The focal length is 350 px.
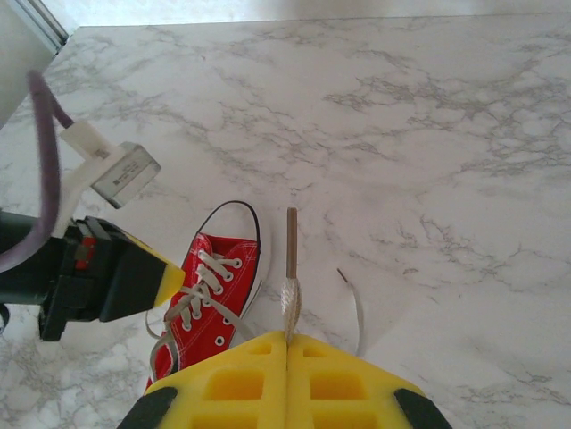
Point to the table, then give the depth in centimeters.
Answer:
(428, 134), 41.5 centimeters

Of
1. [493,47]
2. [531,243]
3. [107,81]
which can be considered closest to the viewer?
[531,243]

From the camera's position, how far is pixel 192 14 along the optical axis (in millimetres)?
613

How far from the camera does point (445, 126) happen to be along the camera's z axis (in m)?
0.416

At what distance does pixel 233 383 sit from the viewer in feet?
0.239

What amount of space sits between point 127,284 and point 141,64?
49.4 cm

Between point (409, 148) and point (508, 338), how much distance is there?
0.221m

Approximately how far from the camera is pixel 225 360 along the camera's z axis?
0.075 metres

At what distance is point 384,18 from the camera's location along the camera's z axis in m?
0.526

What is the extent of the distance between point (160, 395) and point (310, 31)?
58.7 centimetres

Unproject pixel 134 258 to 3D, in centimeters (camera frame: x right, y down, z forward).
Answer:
(-10.5, 2.9, 24.2)

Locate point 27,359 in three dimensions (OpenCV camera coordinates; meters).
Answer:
(-0.288, 0.158, 0.388)

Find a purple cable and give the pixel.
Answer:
(44,143)

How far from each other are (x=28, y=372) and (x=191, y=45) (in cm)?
52.6

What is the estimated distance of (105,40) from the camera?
664 mm

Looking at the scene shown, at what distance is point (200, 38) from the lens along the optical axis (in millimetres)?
601

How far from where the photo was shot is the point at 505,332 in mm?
305

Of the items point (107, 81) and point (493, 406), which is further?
point (107, 81)

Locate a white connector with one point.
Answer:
(125, 174)

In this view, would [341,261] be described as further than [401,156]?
No
